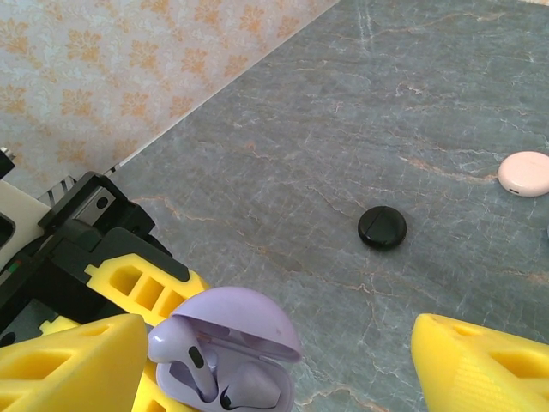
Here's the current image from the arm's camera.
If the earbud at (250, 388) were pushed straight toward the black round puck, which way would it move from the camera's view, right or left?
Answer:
right
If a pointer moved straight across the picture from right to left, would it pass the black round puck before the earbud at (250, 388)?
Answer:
yes
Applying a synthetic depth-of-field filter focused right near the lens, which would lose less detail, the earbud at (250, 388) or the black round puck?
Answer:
the earbud
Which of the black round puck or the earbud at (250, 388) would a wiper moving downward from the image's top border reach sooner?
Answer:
the black round puck
